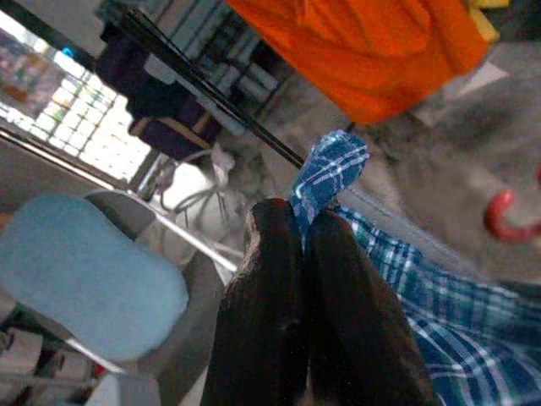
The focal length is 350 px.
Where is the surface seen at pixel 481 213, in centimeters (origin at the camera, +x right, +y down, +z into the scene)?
(50.3, 2.9, 82.1)

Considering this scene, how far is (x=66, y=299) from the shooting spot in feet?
2.481

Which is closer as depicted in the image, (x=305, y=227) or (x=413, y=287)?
(x=305, y=227)

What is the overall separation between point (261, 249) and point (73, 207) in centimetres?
79.7

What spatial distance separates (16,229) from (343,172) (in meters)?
0.861

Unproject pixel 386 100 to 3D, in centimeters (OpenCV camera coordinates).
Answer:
(29.0, -26.0, 87.0)

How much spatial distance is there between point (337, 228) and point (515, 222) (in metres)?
0.870

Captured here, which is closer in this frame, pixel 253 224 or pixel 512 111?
pixel 253 224

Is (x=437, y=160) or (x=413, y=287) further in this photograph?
(x=437, y=160)

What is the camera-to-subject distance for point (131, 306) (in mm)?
770

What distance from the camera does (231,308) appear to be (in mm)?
63

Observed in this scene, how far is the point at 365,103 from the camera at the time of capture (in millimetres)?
890

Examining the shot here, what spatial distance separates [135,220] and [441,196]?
0.783 meters

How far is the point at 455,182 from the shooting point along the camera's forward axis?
0.897 meters

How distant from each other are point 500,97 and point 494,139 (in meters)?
0.137

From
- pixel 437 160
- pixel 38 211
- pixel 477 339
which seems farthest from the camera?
pixel 437 160

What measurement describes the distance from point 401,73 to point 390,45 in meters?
0.085

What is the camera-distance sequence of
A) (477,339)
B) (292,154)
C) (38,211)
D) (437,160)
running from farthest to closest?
(292,154) → (437,160) → (38,211) → (477,339)

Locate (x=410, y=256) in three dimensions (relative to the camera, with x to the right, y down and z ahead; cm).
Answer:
(4.7, 1.9, 11.6)

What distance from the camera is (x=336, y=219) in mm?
82

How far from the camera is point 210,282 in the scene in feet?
2.655

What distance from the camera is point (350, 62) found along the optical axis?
79.7 centimetres

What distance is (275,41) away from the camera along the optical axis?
838 millimetres
